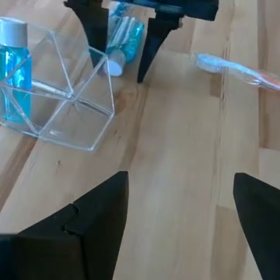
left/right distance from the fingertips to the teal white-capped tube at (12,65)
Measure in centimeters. left: 14.0 cm
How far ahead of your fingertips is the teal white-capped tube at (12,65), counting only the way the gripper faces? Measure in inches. 5.4 in
